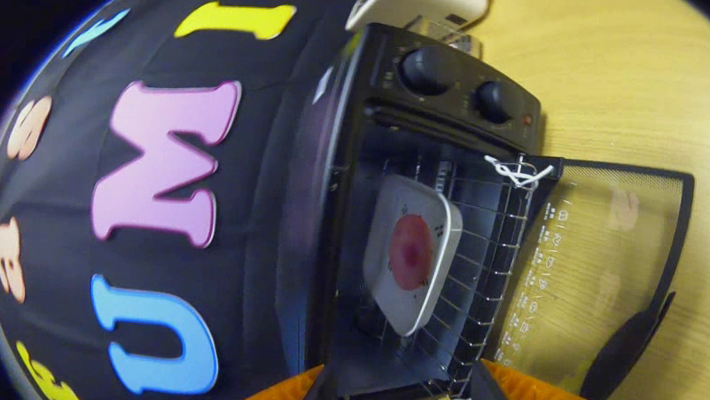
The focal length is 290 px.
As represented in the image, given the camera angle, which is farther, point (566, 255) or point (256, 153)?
point (256, 153)

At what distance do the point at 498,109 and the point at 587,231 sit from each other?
0.129 meters

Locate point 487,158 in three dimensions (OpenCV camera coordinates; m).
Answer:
(0.100, -0.040, 0.207)

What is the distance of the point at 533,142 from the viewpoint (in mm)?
210

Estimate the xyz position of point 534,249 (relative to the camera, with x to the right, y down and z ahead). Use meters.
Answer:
(0.159, 0.045, 0.219)

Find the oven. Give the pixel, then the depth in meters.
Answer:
(439, 98), 0.174 meters

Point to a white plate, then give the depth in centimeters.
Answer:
[439, 275], 23.0 centimeters

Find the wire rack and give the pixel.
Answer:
(487, 275)

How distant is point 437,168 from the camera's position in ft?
1.008

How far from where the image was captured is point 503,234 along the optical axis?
21.0 centimetres

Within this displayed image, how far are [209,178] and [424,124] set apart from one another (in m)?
0.461

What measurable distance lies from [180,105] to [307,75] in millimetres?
273

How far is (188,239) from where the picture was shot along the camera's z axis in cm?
49.3

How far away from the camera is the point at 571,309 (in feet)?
0.558

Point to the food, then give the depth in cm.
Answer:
(411, 252), 27.5 cm

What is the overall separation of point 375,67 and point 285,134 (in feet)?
1.402

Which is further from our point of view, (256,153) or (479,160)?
(256,153)

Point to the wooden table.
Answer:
(660, 80)

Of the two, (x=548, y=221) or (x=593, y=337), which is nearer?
(x=593, y=337)

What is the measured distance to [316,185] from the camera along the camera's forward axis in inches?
6.41

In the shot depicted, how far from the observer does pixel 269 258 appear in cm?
54.0

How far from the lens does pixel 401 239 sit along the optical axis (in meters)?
0.299
